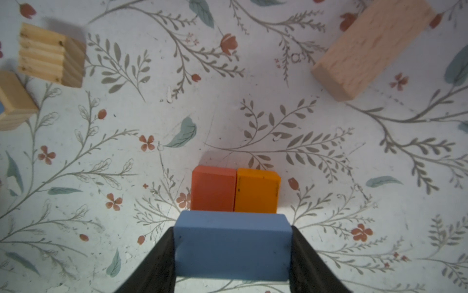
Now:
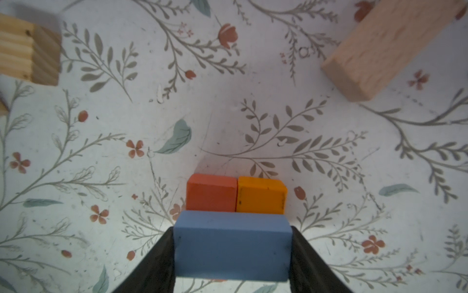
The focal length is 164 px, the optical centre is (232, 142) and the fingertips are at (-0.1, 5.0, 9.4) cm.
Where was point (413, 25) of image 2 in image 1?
[388, 34]
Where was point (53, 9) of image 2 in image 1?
[80, 22]
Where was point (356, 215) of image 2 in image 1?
[345, 204]
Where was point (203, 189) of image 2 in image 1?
[206, 180]
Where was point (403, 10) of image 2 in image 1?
[380, 21]
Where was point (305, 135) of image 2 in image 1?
[297, 131]
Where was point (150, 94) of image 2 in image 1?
[160, 95]
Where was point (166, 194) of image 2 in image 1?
[173, 184]
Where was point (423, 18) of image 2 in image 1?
[397, 29]
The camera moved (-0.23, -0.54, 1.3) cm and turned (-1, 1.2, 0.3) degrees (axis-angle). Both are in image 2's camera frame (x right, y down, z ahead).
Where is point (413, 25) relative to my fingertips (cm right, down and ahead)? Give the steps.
In image 1: (388, 34)
Lens distortion: small
Without the rotation = (388, 34) rotated by (1, -1.2, -0.3) degrees = (383, 31)
Shift in x = 383 - 413 = -30 px
Pixels from centre = 383 - 232 = 151 px
Depth = (focal length × move right - pixels from centre × move ahead) / shift = (164 × (-0.23) - 151 × 1.3) / (-30) = (-37.72 - 196.3) / (-30) = -234.02 / (-30) = 7.8 cm
Right of the camera ≈ 8.7 cm
Down from the camera ≈ -5.3 cm
Offset = (right, down, depth) - fingertips = (8.7, -5.3, 7.8) - (-0.1, 5.0, 9.4) = (8.8, -10.3, -1.6) cm
Between the fingers? no
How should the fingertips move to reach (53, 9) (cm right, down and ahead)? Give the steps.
In image 1: (80, 22)
Lens distortion: small
Without the rotation = (80, 22) rotated by (1, -1.2, -0.3) degrees = (71, 16)
Shift in x = 71 - 53 = 18 px
Pixels from centre = 71 - 232 = -161 px
Depth = (focal length × move right - pixels from centre × move ahead) / shift = (164 × (-0.23) - (-161) × 1.3) / 18 = (-37.72 - (-209.3)) / 18 = 171.58 / 18 = 9.5 cm
Right of the camera ≈ -10.4 cm
Down from the camera ≈ -7.3 cm
Offset = (right, down, depth) - fingertips = (-10.4, -7.3, 9.5) - (-0.1, 5.0, 9.4) = (-10.3, -12.3, 0.1) cm
Between the fingers? no
